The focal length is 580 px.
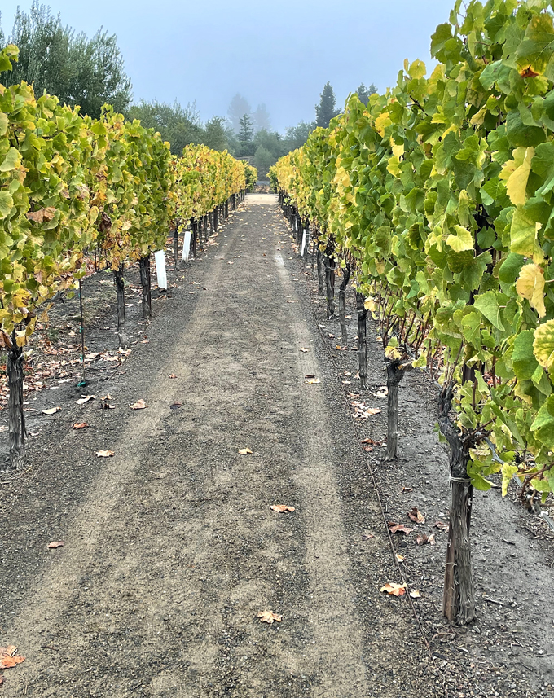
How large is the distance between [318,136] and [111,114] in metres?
5.79

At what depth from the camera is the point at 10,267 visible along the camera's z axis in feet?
18.3

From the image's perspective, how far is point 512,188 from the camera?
2131 millimetres

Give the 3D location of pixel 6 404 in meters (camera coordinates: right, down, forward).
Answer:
(-4.12, 0.84, 8.87)

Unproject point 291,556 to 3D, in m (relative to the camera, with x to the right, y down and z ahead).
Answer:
(0.13, 1.89, 5.31)

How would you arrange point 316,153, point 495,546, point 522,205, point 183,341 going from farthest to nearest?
point 316,153 > point 183,341 > point 495,546 > point 522,205

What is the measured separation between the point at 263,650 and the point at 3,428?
537 centimetres

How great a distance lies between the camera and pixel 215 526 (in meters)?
5.77

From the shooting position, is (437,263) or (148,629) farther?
(148,629)

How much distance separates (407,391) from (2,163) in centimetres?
695

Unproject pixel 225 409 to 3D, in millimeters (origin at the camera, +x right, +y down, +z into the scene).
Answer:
(-775, 903, 8734)

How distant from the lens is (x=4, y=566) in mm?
5188

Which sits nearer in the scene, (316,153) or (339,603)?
(339,603)

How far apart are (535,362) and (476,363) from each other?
1.73 metres

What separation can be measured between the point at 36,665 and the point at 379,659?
242 centimetres

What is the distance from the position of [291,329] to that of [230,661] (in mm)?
9661

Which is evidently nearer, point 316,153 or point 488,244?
point 488,244

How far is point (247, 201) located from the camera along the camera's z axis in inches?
2491

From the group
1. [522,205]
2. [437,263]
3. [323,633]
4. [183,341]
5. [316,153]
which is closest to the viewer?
[522,205]

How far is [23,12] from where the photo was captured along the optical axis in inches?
1151

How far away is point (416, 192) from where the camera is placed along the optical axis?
14.8 ft

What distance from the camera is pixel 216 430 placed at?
26.3ft

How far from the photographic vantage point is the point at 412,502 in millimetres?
6234
